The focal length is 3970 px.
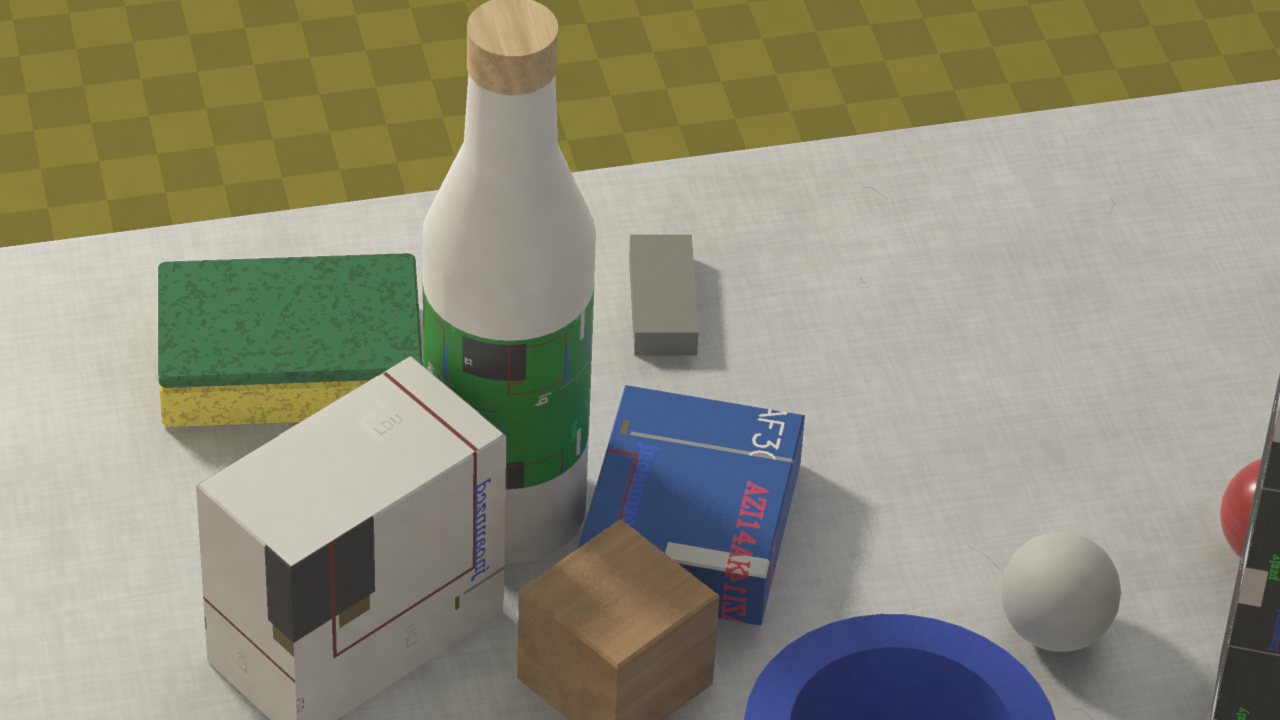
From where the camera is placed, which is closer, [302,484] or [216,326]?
[302,484]

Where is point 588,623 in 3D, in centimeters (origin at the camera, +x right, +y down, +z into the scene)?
(-1.8, 9.1, 136.5)

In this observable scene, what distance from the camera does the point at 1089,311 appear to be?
1553mm

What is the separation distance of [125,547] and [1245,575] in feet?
1.346

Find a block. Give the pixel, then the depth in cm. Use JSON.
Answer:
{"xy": [617, 631], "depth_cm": 136.3}

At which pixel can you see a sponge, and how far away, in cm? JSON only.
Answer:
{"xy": [279, 334], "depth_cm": 148.9}

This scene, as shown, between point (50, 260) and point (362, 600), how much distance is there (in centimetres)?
26.4

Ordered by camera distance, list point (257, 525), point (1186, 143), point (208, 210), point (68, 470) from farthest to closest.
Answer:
point (208, 210) > point (1186, 143) > point (68, 470) > point (257, 525)

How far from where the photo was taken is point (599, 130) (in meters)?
2.866

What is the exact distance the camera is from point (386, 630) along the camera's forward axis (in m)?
1.383

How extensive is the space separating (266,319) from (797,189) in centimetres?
23.4

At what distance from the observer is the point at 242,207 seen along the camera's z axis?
2.795m

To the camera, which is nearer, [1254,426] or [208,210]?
[1254,426]

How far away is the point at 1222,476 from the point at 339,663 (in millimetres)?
350

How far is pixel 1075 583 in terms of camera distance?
4.590 feet

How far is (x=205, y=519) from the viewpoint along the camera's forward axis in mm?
1353

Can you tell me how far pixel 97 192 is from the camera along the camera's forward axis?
2.801m

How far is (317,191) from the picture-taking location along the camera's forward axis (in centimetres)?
281.0

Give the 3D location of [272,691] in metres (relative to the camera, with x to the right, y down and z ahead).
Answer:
(-0.128, 0.115, 1.379)
